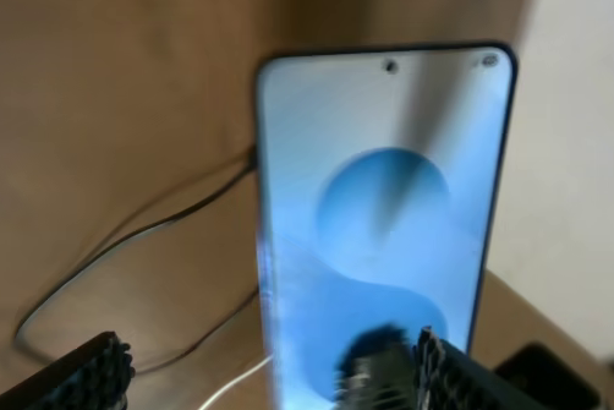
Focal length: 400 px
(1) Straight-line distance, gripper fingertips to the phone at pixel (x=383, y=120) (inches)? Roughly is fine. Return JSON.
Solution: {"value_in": 3}
